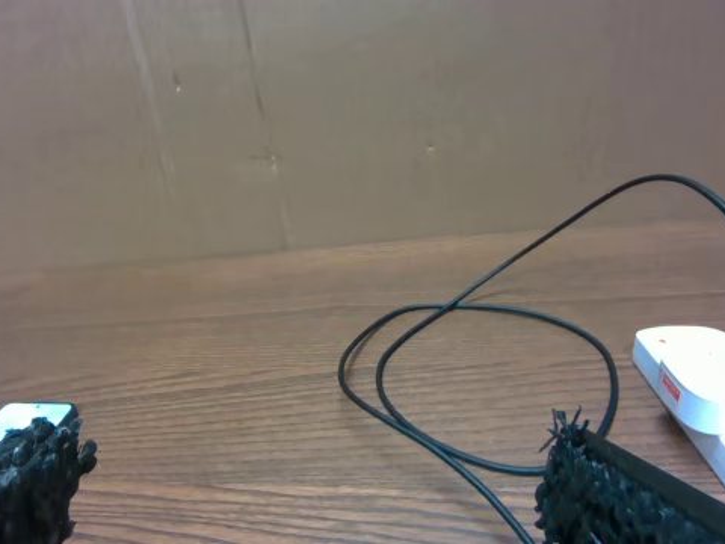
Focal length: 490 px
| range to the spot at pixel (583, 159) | 58.3 cm |
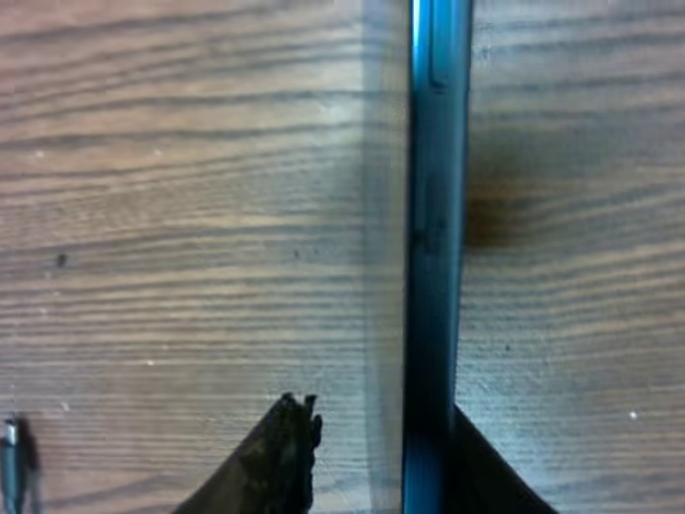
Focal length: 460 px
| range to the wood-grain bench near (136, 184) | 14.9 cm |
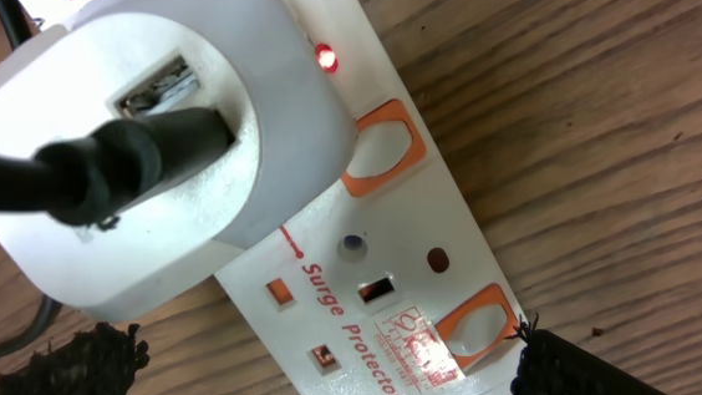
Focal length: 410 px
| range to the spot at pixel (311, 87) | 6.1 cm |
